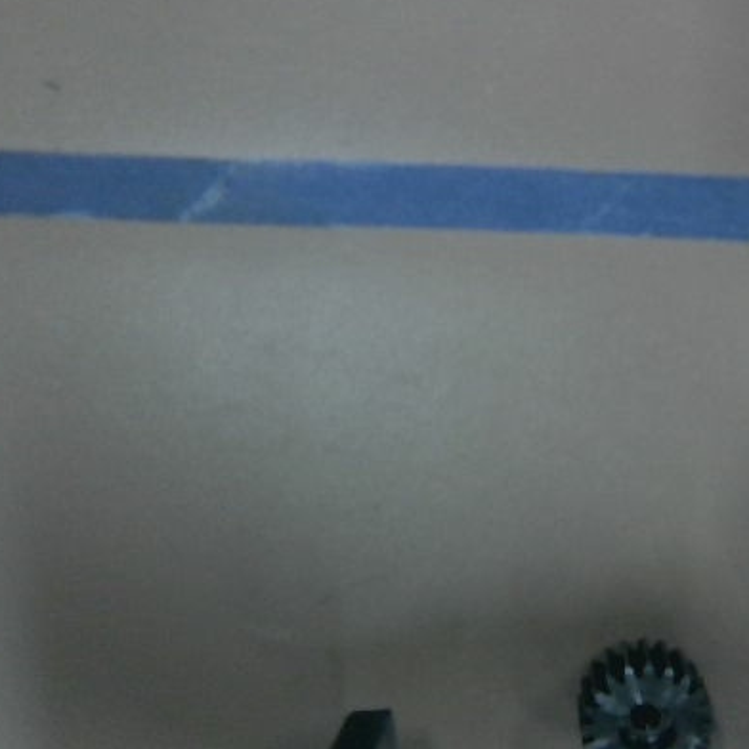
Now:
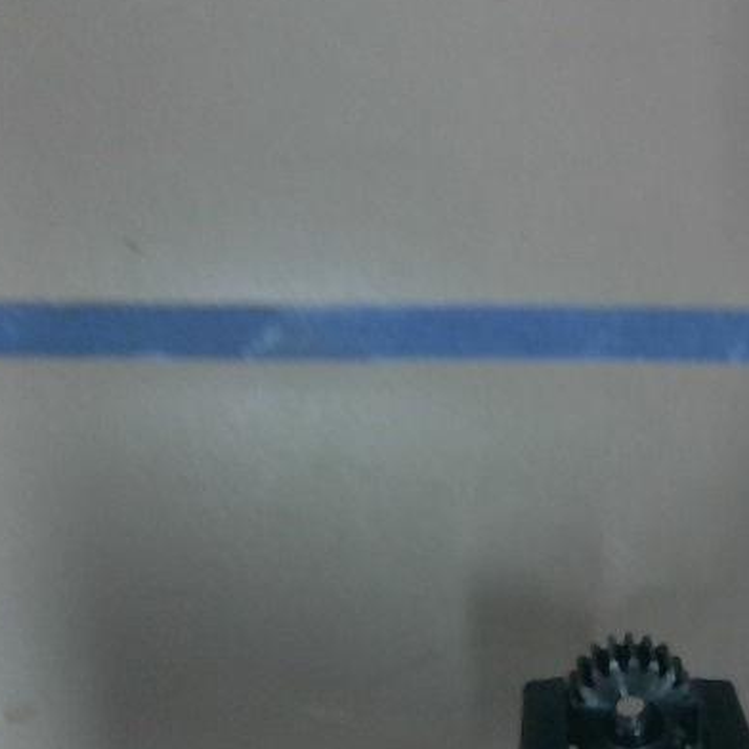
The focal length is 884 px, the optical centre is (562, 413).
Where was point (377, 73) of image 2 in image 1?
out of view
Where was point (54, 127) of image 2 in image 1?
out of view
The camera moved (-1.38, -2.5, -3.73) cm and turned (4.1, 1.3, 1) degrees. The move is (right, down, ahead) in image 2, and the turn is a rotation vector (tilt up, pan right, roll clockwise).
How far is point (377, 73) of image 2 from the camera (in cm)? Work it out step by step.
In image 1: out of view, so can't triangulate
Depth ~ 17.2 cm
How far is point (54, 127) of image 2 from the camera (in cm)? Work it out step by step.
In image 1: out of view, so can't triangulate
Depth ~ 17.2 cm
